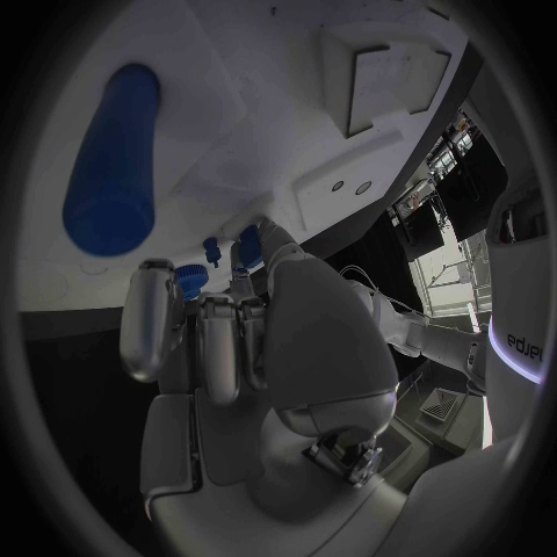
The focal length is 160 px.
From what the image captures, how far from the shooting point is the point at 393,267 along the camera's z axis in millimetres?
1188

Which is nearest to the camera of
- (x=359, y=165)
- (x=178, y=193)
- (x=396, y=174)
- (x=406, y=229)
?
(x=178, y=193)

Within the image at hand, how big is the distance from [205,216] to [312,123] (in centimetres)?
8.7

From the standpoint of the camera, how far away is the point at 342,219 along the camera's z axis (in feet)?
0.868

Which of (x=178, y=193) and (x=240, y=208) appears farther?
(x=240, y=208)

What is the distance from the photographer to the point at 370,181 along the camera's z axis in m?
0.147

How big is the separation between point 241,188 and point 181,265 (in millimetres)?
96

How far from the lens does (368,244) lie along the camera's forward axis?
1290 millimetres

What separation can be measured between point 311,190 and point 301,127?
2.20 inches

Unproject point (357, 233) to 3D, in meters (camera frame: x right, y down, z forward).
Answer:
(0.279, -0.118, 0.467)

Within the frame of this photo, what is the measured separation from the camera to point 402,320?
13.63 inches

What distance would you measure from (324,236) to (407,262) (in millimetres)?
1412

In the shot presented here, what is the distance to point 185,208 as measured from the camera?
0.085 m

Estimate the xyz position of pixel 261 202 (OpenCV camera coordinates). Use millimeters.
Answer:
(-10, -48, 117)

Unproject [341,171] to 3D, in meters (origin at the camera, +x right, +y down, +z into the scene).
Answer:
(0.057, -0.072, 0.112)

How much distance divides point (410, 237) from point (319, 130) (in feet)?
5.628

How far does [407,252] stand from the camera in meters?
1.216

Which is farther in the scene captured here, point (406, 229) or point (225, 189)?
point (406, 229)

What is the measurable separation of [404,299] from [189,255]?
161.9 cm

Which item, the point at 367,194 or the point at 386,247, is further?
the point at 386,247

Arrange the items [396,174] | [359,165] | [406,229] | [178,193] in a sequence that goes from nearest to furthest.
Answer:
[178,193]
[359,165]
[396,174]
[406,229]

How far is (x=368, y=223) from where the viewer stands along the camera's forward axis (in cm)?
40.6

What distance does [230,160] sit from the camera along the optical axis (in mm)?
73
